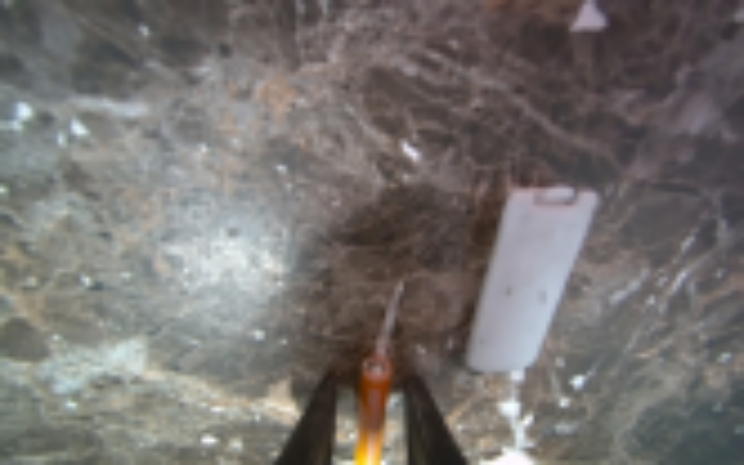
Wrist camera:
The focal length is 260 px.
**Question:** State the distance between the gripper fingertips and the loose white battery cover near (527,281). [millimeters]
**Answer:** Around 64 mm

